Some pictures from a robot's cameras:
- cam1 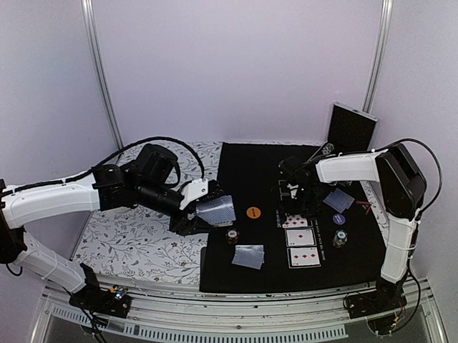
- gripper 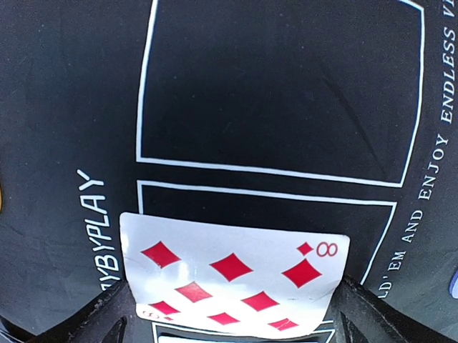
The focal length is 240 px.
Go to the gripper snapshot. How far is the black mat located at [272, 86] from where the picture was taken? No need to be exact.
7 cm
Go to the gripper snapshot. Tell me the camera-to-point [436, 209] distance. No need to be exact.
8 cm
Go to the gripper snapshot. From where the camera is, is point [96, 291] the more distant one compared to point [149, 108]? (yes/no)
yes
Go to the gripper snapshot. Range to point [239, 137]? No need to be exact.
7 cm
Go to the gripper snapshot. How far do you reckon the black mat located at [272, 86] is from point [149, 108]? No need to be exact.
4 cm
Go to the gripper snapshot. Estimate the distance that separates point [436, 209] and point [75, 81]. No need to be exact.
15 cm
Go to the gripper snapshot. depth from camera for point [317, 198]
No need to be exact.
8 cm
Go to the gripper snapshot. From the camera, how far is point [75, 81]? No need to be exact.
7 cm
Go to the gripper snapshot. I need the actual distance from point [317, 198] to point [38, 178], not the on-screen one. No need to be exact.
11 cm
